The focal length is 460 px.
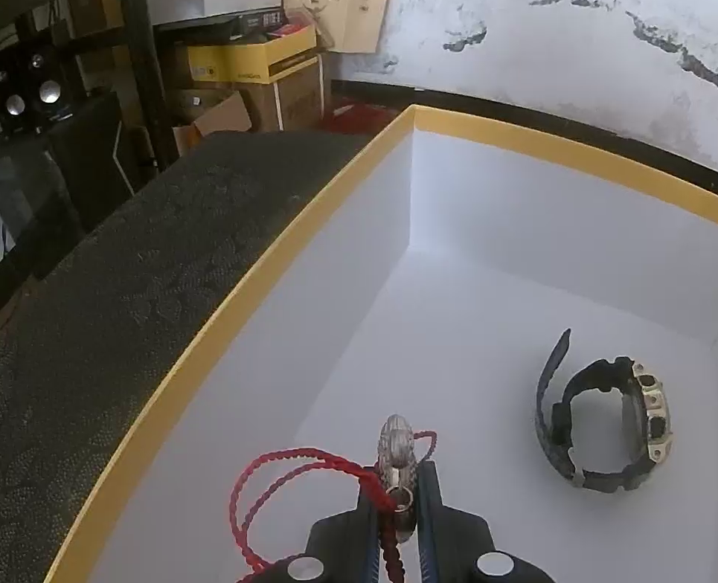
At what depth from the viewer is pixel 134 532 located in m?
0.111

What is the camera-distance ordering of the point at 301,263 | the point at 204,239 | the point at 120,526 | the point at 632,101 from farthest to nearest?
the point at 632,101 > the point at 204,239 > the point at 301,263 > the point at 120,526

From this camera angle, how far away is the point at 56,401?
0.801 ft

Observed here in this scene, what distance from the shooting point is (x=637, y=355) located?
24.7cm

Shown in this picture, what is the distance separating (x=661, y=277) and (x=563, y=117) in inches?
53.68

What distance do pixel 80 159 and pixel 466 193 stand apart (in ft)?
2.748

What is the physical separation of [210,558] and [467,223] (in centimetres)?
24.1

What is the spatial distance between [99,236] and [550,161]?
0.364 metres

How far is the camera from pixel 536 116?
1405 millimetres

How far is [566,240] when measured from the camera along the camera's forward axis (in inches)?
10.25

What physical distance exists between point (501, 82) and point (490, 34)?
0.178m

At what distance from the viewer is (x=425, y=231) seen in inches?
12.16

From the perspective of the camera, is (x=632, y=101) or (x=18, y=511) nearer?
(x=18, y=511)

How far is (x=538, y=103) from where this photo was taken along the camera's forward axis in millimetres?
1374

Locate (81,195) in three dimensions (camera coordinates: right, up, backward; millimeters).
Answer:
(-576, 222, -814)

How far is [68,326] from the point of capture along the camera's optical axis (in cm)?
29.0

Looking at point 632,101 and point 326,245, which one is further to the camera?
point 632,101

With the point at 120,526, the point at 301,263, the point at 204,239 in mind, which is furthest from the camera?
the point at 204,239

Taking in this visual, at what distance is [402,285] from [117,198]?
867 millimetres

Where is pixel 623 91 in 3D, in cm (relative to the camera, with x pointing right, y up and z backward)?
(83.1, 69.0, -120.8)

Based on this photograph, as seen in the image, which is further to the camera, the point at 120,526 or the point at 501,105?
the point at 501,105

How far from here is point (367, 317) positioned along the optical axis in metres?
0.276

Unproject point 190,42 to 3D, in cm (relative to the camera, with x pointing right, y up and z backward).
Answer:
(-42.2, 63.5, -96.3)
